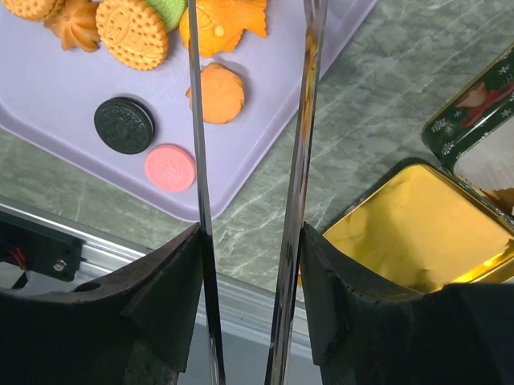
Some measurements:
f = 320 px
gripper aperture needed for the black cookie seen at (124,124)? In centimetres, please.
4.6 cm

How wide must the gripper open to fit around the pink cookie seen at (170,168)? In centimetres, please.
4.3 cm

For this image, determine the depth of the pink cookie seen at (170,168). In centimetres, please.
27.2 cm

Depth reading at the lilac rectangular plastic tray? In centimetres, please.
24.7 cm

